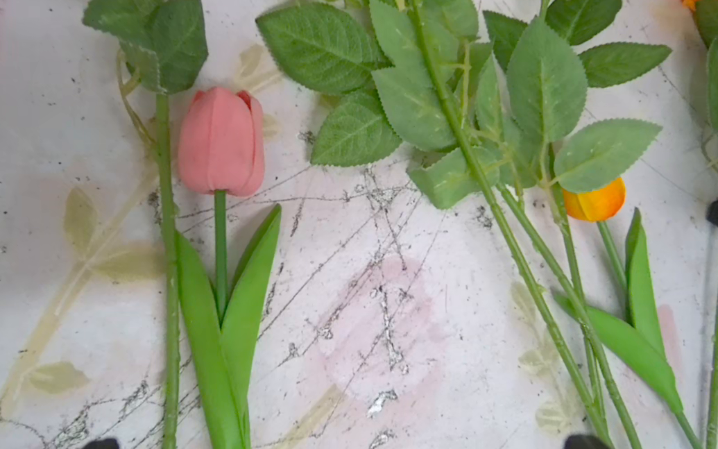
Query: What's the range from the camera to the surface at 274,413?
(a) 0.22 m
(b) 0.11 m
(c) 0.06 m
Result: (a) 0.22 m
Query: From where this photo was taken, how far away is the surface at 209,16?
(a) 0.34 m
(b) 0.22 m
Result: (b) 0.22 m
Query: Which is closer to where the photo was taken from, the surface at 592,266 or the surface at 420,284?
(a) the surface at 592,266
(b) the surface at 420,284
Result: (b) the surface at 420,284
Query: Judging by depth only, is the surface at 552,413 nearer to the viewer than the surface at 456,101?
(a) No
(b) Yes
Result: (a) No
